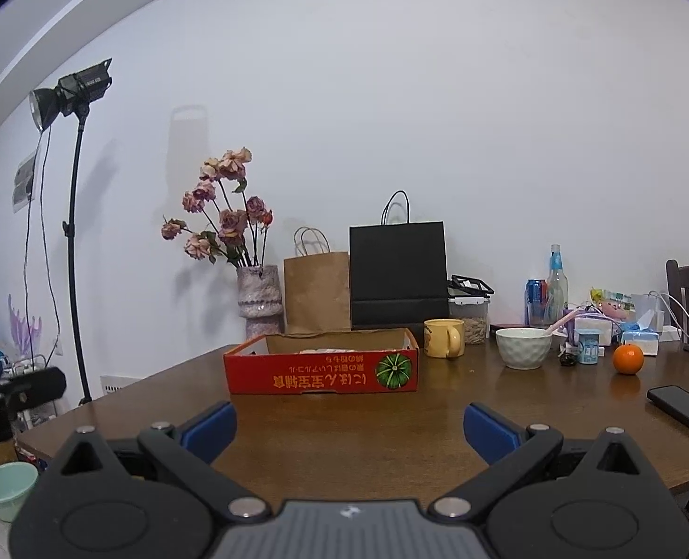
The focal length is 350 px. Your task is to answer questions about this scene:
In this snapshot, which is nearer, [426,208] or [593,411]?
[593,411]

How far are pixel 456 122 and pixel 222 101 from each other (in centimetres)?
81.2

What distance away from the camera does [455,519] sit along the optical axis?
0.047 metres

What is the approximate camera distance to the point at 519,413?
391 mm

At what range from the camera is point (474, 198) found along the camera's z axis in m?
0.943

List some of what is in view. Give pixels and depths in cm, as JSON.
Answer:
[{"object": "yellow ceramic mug", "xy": [443, 337], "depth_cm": 73.1}, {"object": "round orange fruit", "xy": [628, 359], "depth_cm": 45.2}, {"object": "pink spoon", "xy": [563, 320], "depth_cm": 58.0}, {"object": "brown wooden table", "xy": [351, 433], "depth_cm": 38.6}]

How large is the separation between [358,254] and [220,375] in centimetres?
45.7

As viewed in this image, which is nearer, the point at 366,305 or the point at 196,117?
the point at 366,305

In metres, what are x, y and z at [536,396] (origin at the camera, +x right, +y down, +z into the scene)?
(0.288, 0.167, 0.445)

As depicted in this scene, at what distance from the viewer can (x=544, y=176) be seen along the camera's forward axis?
0.895 metres

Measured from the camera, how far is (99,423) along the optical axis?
406 millimetres

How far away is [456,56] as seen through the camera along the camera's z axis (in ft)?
3.094

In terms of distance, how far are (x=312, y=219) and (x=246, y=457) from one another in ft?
2.622

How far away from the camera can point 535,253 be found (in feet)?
2.975

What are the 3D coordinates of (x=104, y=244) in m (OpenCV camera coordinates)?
(-1.013, -0.180, 1.224)

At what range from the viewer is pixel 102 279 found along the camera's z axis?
1.226m

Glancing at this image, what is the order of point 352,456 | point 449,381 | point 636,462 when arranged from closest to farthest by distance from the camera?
point 636,462
point 352,456
point 449,381

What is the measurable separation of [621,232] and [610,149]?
0.914 feet
